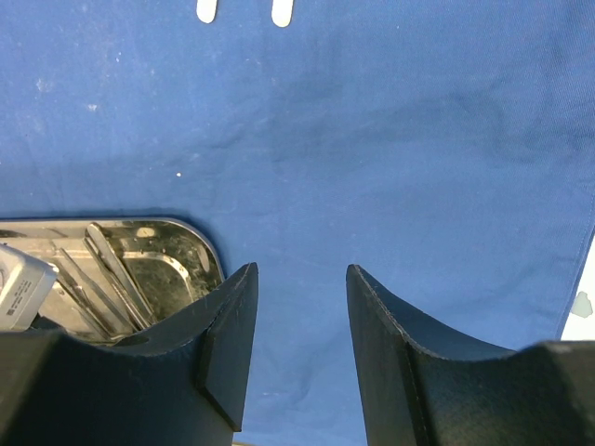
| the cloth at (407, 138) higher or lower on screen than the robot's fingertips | Higher |
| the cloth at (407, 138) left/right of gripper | Right |
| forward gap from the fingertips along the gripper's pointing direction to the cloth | 8.6 cm |
